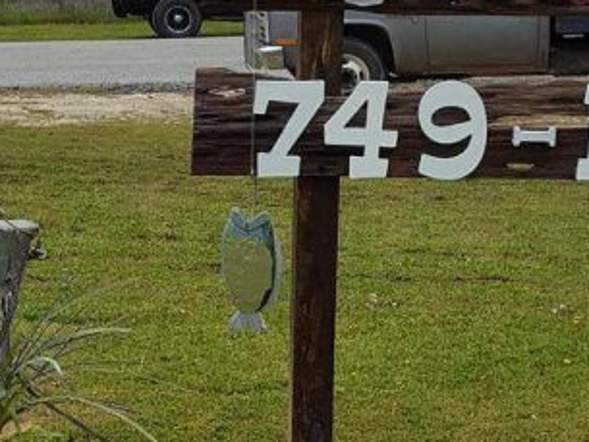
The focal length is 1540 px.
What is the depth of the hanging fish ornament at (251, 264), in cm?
396.3
